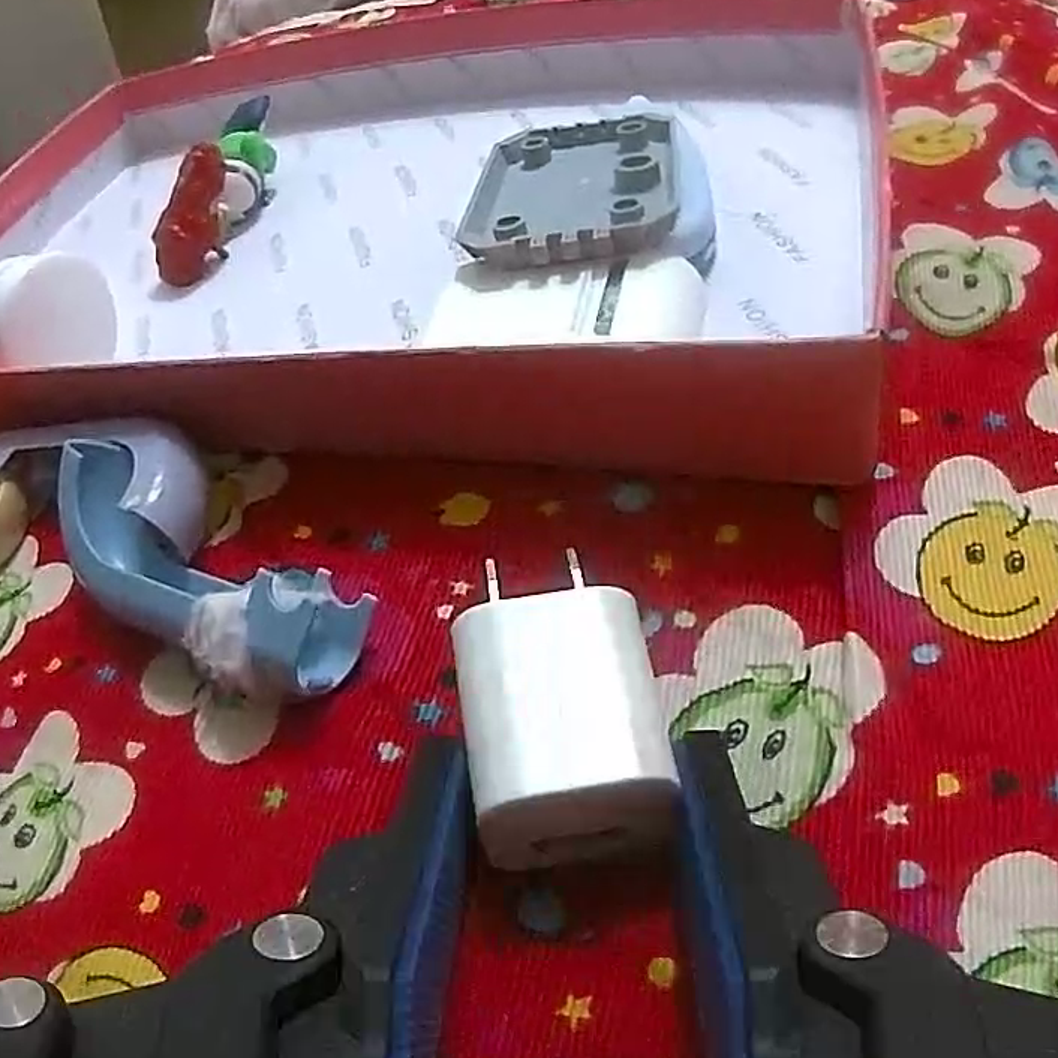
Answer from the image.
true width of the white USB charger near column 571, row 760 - 2.4 centimeters
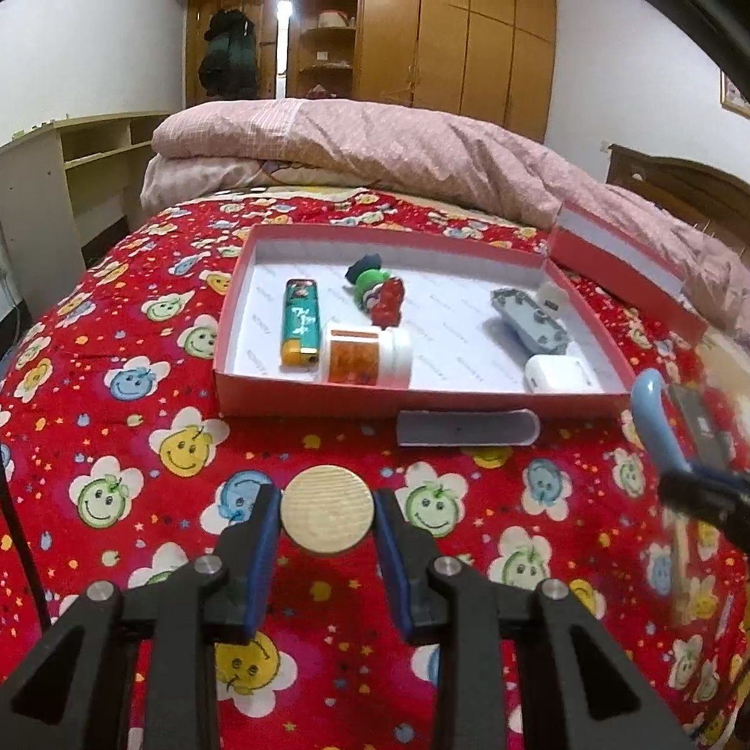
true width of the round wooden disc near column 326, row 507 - 3.0 centimeters
